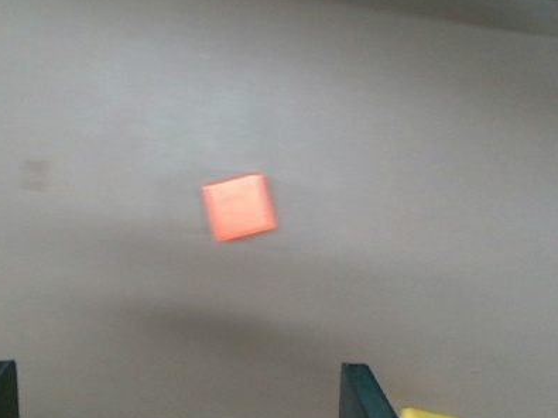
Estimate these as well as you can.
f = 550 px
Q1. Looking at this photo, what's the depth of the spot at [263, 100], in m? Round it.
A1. Approximately 0.50 meters.

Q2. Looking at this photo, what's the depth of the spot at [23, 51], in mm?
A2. Looks like 470 millimeters.

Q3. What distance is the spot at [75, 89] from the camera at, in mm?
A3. The camera is 480 millimeters from the spot at [75, 89].

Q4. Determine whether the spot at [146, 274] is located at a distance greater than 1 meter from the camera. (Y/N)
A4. N

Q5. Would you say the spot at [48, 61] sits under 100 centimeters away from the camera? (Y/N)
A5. Y

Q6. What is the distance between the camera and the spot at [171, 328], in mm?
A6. Roughly 514 millimeters from the viewpoint.

